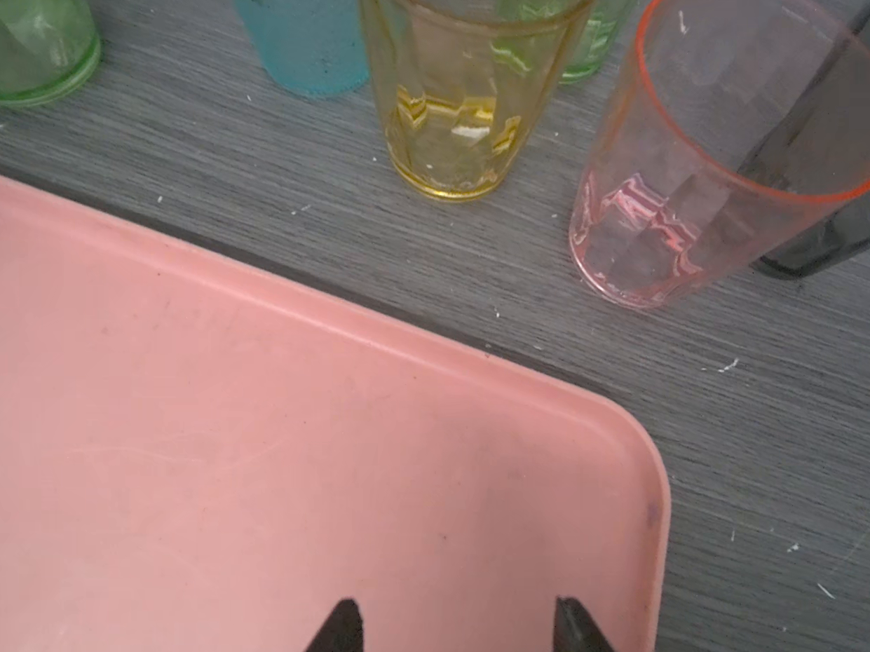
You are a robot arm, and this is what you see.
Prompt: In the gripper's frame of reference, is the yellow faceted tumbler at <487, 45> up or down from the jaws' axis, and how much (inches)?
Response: Up: 4 inches

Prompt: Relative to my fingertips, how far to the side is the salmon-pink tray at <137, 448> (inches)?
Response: Left: 4 inches

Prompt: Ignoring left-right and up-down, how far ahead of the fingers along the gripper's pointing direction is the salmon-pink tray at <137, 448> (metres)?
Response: About 0.07 metres

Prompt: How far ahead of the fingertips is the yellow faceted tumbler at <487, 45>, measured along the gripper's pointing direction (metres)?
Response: About 0.10 metres

